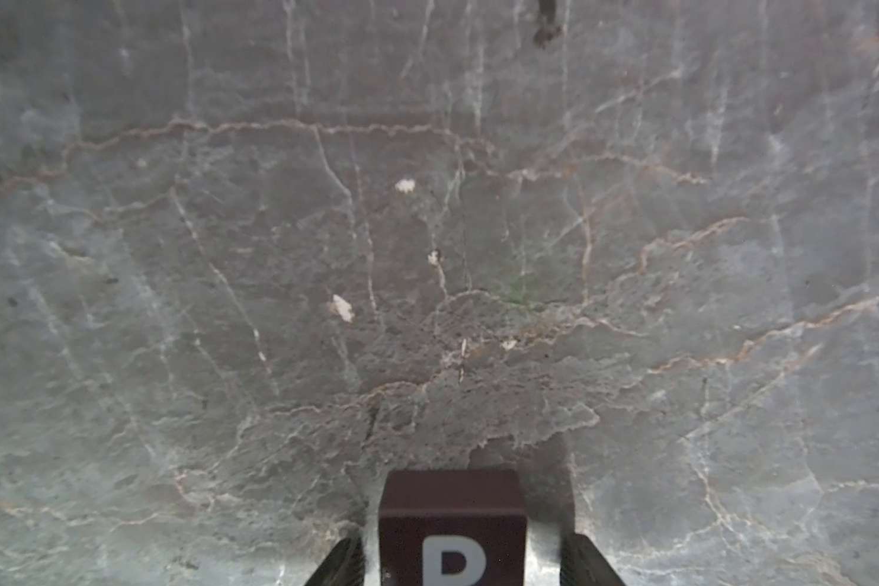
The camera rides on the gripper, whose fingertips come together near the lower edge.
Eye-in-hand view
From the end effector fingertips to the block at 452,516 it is 2.5 cm.
